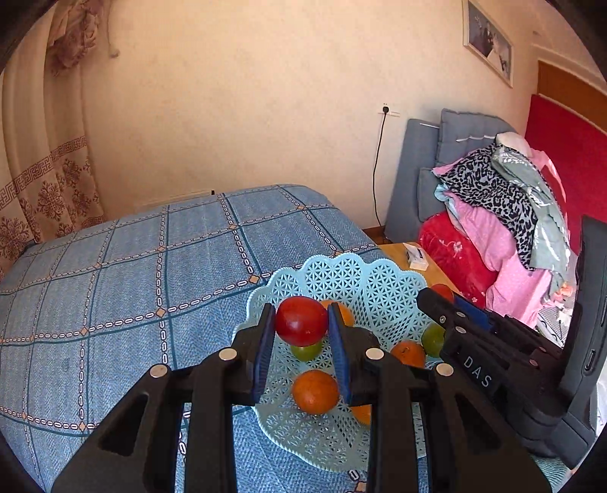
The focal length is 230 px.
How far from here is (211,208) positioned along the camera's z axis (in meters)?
0.421

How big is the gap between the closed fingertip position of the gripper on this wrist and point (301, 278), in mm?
109

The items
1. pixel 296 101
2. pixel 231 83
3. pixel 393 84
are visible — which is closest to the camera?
pixel 231 83

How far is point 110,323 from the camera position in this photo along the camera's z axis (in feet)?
0.680

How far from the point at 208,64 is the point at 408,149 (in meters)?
1.185

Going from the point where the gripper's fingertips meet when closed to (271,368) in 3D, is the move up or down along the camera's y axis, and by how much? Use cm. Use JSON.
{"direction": "down", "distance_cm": 6.7}

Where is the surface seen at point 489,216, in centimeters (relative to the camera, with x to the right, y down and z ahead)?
(92.9, -16.6, 86.6)

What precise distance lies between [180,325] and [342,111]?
1163mm

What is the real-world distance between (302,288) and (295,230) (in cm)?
14.1

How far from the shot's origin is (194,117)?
0.794m

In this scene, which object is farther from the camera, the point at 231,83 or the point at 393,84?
the point at 393,84

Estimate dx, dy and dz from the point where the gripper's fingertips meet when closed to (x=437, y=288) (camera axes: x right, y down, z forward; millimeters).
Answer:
(109, -5, 32)

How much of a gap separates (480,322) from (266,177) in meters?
1.096

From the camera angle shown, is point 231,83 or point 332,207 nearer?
point 332,207

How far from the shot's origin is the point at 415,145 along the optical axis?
1.182 metres

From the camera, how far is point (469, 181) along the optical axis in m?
1.032

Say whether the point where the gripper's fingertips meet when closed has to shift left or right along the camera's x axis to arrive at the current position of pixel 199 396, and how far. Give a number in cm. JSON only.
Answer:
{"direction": "left", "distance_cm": 3.0}

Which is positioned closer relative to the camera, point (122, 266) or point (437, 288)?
point (437, 288)

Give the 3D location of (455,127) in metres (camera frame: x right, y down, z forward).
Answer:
(0.910, -0.722, 1.011)

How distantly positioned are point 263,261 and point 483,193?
4.096 feet

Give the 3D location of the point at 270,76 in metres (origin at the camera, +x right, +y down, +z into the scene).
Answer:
(-0.134, -0.757, 0.799)

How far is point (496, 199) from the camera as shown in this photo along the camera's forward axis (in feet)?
2.742

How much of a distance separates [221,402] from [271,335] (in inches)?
1.90

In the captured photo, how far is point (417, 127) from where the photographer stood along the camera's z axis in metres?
1.131

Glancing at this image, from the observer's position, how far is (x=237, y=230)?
36.2 cm

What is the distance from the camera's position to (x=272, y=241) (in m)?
0.334

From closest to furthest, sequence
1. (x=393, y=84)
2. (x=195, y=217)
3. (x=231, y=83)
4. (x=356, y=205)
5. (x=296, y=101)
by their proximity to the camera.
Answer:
(x=195, y=217)
(x=231, y=83)
(x=296, y=101)
(x=393, y=84)
(x=356, y=205)
